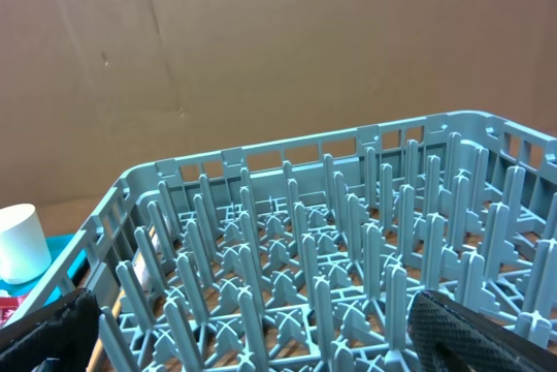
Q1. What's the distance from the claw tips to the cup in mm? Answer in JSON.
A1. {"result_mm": 410}

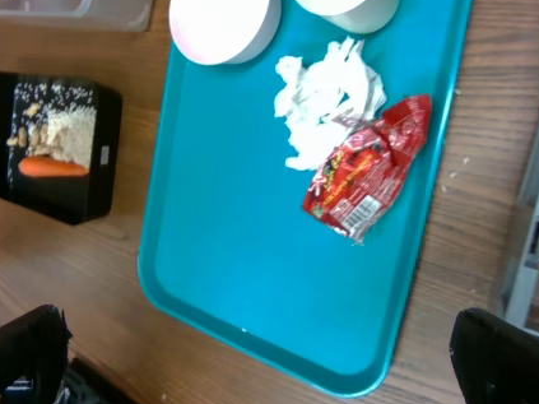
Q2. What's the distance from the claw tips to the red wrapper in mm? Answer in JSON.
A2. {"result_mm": 262}

